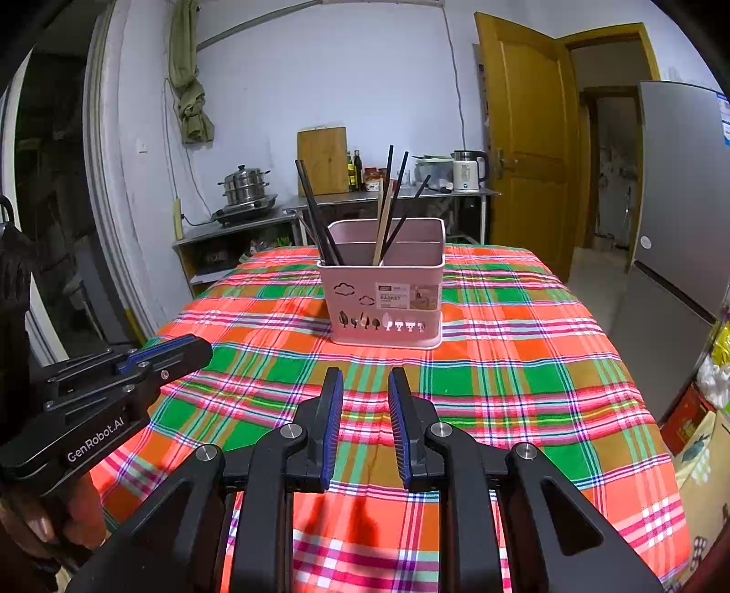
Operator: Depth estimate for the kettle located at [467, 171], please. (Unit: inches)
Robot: 51.3 inches
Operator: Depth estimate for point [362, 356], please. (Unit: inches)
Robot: 13.4 inches
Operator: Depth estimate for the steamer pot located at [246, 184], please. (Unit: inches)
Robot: 53.2 inches
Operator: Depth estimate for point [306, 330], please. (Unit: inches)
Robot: 15.6 inches
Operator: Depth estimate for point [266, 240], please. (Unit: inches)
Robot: 56.7 inches
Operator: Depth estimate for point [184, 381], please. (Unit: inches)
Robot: 12.5 inches
